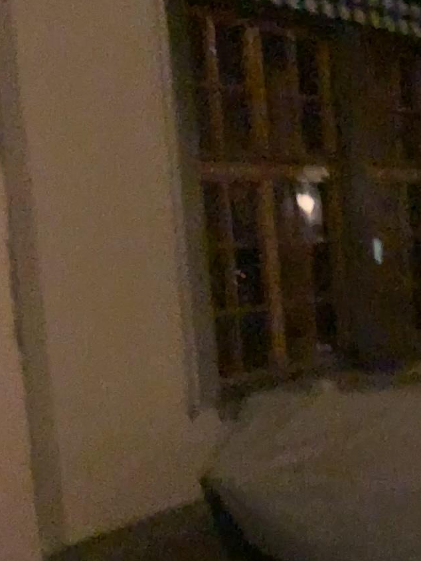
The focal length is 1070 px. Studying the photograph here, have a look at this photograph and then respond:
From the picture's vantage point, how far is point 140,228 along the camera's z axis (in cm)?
490

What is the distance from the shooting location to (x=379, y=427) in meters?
4.66

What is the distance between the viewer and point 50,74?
4554 millimetres

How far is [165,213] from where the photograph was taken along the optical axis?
502 cm

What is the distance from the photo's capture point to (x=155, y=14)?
507cm

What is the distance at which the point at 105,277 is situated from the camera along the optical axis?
473 cm

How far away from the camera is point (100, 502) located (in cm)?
463
